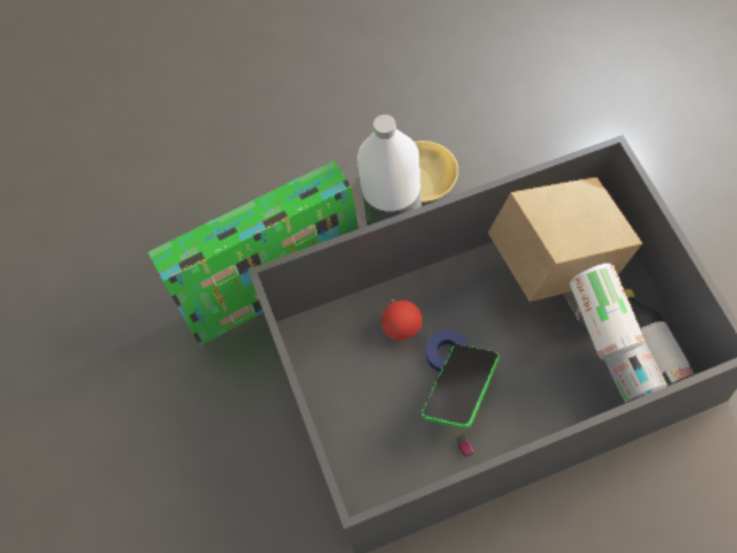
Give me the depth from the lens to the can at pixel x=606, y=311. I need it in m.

1.32

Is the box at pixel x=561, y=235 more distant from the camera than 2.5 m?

No.

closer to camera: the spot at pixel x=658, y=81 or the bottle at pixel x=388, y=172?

bottle at pixel x=388, y=172

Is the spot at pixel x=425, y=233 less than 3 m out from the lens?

Yes.

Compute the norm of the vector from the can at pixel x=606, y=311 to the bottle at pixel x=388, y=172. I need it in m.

0.36

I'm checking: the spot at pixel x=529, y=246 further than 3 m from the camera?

No.

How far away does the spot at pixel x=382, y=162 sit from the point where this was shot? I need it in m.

1.37

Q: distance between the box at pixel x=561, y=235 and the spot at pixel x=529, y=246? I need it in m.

0.05

